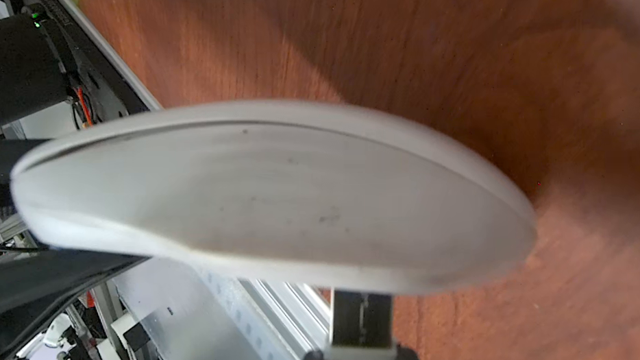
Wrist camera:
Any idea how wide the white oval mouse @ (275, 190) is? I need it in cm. 3.1 centimetres
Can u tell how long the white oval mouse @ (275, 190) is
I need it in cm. 10.5 centimetres
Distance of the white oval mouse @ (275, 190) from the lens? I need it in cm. 8.3 centimetres
